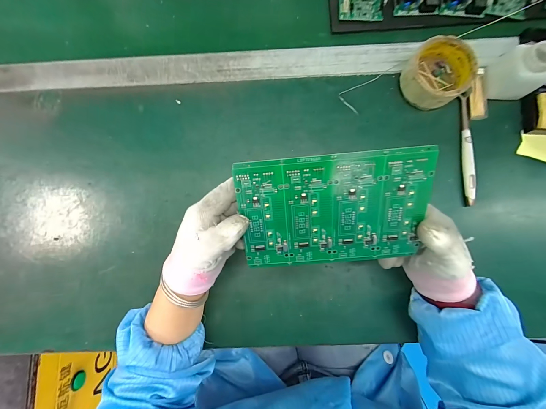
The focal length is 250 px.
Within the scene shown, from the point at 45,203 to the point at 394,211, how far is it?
0.485 metres

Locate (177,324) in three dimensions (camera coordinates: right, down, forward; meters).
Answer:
(-0.110, 0.138, 0.284)

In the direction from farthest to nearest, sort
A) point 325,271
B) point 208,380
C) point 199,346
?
point 208,380 → point 325,271 → point 199,346

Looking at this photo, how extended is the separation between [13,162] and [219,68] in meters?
0.364

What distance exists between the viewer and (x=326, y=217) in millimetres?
244

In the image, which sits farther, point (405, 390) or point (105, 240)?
point (405, 390)

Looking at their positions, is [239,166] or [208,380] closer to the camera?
[239,166]

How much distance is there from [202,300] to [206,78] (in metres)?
0.330

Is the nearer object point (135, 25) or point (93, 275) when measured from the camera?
point (93, 275)

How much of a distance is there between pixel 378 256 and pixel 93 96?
18.90 inches

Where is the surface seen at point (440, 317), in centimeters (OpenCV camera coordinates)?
(18.4, 12.4, 27.0)

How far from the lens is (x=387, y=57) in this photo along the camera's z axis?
15.40 inches

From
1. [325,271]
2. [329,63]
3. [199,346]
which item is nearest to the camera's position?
[199,346]

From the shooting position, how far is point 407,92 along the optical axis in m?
0.366

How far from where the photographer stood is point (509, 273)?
41.9 cm

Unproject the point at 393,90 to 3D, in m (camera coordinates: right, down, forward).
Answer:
(0.186, -0.177, 0.382)

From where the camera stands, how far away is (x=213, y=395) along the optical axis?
43.1 cm

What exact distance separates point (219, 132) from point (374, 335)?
0.371 meters

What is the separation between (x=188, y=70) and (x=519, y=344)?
58.0 centimetres

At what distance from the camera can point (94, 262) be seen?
1.216 feet

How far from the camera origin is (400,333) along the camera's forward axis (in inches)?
13.36

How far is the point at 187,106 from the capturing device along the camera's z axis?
0.388 metres

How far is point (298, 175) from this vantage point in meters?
0.225
